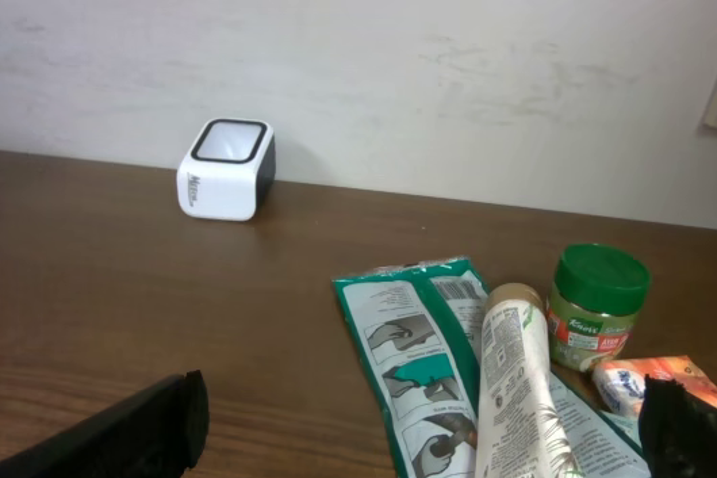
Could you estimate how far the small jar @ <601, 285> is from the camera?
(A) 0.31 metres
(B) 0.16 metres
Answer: A
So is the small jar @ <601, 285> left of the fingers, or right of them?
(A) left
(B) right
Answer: B
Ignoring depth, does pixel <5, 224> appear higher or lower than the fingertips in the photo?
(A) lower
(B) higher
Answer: B
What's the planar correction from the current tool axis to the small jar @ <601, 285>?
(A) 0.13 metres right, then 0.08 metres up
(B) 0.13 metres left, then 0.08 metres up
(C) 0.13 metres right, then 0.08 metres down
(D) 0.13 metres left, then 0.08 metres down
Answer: C
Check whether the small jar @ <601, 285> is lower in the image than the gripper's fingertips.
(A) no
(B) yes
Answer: A
